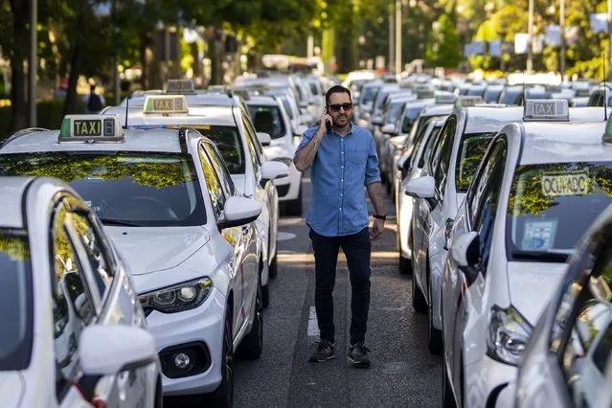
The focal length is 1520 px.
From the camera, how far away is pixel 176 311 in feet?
24.1

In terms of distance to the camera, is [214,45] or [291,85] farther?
[214,45]

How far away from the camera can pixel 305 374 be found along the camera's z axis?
9.25 metres

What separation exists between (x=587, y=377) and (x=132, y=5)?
25.6 metres

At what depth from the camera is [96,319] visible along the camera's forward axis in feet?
16.5

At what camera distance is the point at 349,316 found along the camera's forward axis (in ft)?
37.3

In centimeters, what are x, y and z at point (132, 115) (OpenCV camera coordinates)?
(-150, -77, 1315)

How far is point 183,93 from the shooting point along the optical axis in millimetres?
17250

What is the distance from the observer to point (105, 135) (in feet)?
29.3

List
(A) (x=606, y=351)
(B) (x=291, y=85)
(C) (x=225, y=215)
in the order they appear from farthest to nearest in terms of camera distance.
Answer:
(B) (x=291, y=85) > (C) (x=225, y=215) > (A) (x=606, y=351)

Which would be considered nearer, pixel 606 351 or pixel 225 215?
pixel 606 351

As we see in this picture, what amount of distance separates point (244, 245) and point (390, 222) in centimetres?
997

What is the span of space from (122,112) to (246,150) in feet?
4.81

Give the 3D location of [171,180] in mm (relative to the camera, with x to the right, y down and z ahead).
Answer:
(-761, -133, 8641)

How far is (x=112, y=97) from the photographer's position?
47750 mm

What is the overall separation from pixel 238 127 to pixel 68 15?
1604cm

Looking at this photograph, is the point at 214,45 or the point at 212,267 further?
the point at 214,45

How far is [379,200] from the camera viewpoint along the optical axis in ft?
30.9

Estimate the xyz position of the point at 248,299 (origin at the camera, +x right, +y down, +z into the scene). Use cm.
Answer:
(-34, 56, 891)

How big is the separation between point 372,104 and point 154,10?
11934 mm

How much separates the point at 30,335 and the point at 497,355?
6.88 ft

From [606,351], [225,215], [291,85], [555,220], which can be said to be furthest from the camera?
[291,85]

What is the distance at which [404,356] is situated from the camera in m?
9.81
